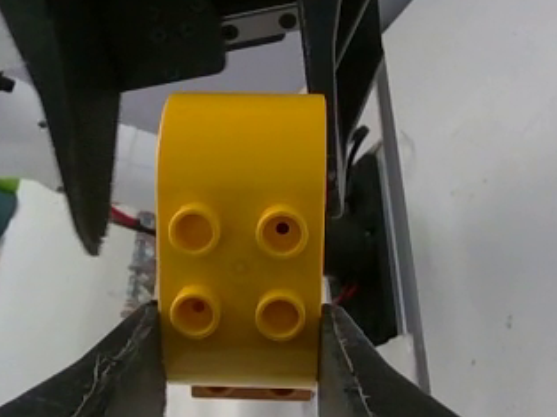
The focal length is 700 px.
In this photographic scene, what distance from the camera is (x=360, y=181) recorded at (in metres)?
0.664

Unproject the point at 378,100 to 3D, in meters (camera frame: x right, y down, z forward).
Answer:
(0.101, -0.109, 0.712)

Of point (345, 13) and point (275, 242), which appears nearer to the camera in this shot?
point (275, 242)

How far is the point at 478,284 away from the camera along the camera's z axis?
0.504 metres

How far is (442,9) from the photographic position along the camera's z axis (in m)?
0.671

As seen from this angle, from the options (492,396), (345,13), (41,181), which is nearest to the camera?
(345,13)

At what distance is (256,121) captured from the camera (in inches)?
5.14

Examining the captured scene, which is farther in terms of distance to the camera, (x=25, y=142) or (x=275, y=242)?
(x=25, y=142)

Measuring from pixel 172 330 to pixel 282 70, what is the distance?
75.8 cm

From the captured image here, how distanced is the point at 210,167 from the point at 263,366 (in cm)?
4.1

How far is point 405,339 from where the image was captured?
548mm

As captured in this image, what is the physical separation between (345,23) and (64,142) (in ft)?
0.261

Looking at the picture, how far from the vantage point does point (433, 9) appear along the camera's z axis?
26.96 inches

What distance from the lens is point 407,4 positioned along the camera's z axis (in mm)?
783

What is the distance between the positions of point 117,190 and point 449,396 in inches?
11.51

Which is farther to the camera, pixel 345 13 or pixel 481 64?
pixel 481 64

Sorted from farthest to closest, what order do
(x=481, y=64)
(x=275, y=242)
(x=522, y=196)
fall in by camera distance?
(x=481, y=64) → (x=522, y=196) → (x=275, y=242)

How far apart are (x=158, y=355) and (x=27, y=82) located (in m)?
0.444

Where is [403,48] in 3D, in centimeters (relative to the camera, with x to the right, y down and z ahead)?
(12.7, -16.2, 71.4)

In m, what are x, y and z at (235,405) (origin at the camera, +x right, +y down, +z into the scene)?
(-0.050, 0.227, 0.797)

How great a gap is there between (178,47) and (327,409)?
0.146 m

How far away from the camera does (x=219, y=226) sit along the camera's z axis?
0.130 metres

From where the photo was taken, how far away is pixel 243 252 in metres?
0.132
